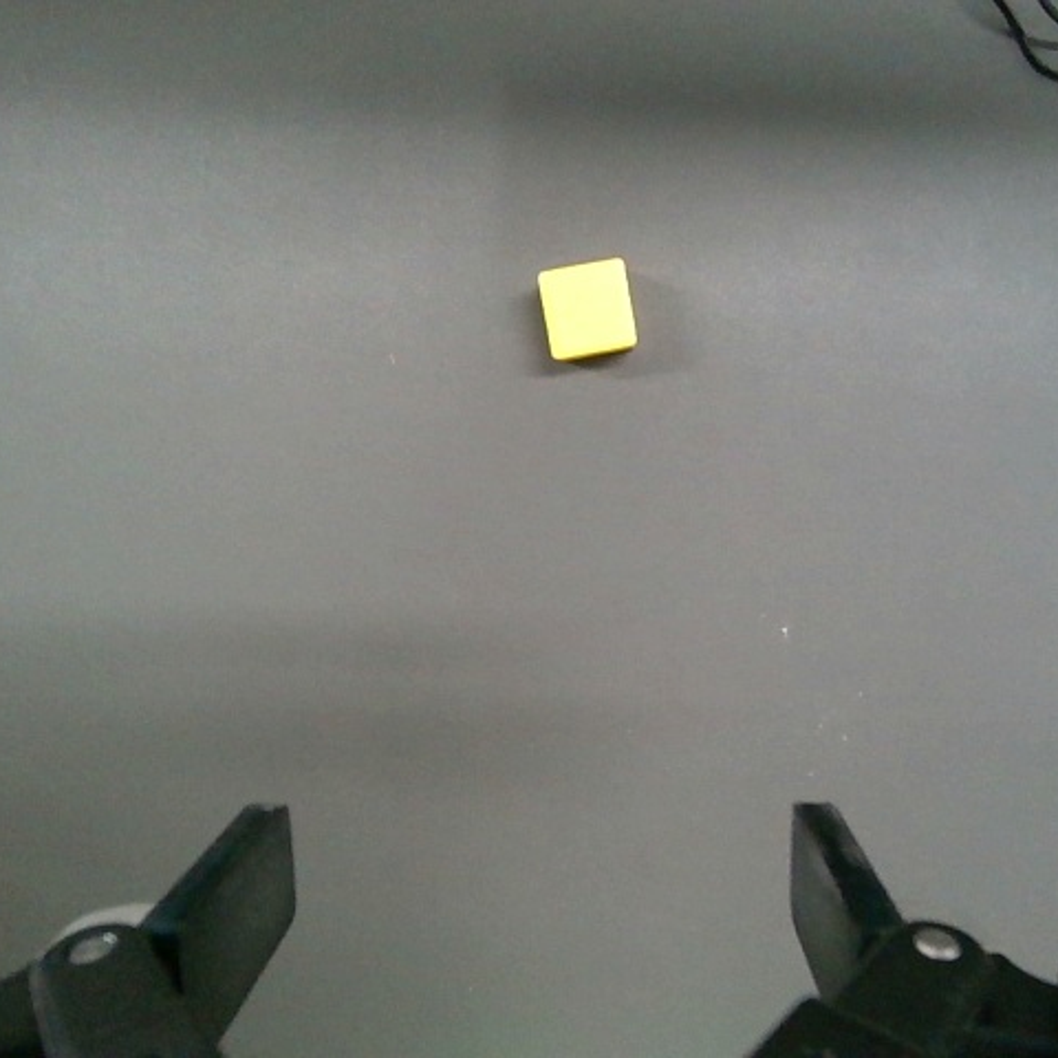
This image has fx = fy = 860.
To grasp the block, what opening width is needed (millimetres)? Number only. 54
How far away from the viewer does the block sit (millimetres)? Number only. 487
